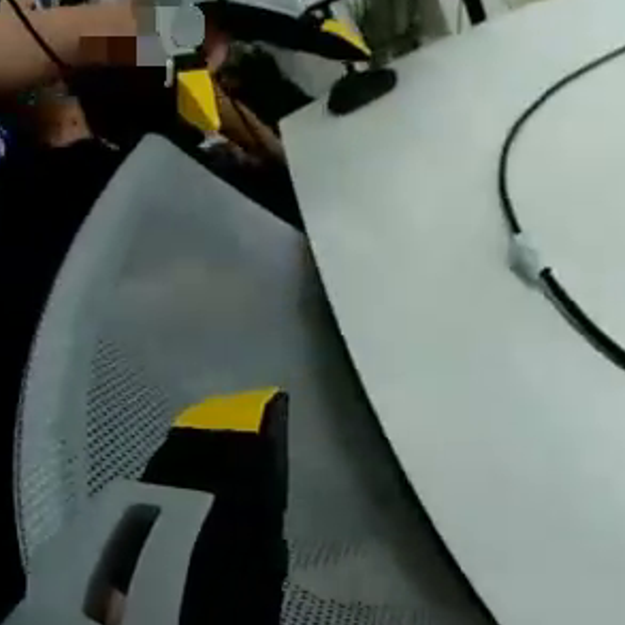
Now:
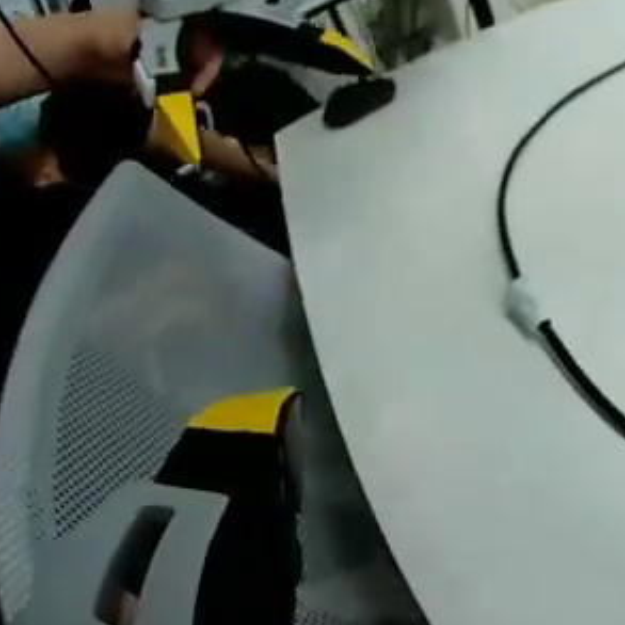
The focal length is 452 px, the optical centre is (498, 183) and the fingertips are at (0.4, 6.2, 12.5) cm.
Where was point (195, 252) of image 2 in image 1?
[216, 229]
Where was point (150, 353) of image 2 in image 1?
[176, 324]
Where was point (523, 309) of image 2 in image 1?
[526, 259]
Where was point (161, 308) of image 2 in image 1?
[185, 283]
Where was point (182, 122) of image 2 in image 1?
[202, 97]
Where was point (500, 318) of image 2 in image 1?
[505, 273]
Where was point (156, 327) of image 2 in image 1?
[181, 302]
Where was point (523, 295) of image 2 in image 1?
[525, 247]
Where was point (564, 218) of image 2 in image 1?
[560, 192]
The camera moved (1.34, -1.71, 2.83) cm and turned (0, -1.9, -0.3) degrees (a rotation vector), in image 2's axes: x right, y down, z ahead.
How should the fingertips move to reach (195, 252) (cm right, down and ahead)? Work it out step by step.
Match in image 1: (216, 229)
Lens distortion: too large to triangulate
Depth by eye ~ 27.2 cm
Right of the camera ~ -22.1 cm
Down from the camera ~ 5.0 cm
Offset = (right, down, depth) - fingertips = (-22.1, 5.0, 27.2) - (0.4, 6.2, 12.5) = (-22.5, -1.2, 14.7) cm
Between the fingers? no
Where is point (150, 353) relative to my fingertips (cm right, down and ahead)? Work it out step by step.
Match in image 1: (176, 324)
Lens distortion: too large to triangulate
Depth by eye ~ 19.3 cm
Right of the camera ~ -20.5 cm
Down from the camera ~ 10.0 cm
Offset = (right, down, depth) - fingertips = (-20.5, 10.0, 19.3) - (0.4, 6.2, 12.5) = (-20.9, 3.8, 6.8) cm
Between the fingers? no
